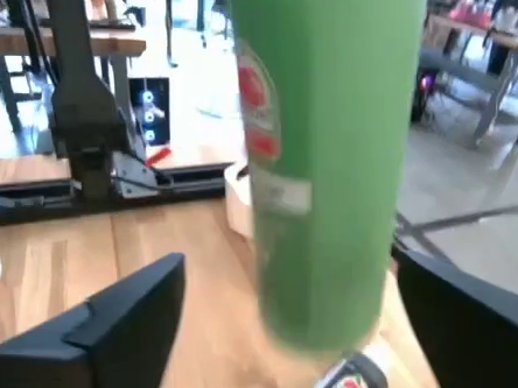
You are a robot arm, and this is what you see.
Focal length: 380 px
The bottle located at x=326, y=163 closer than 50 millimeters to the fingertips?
Yes.
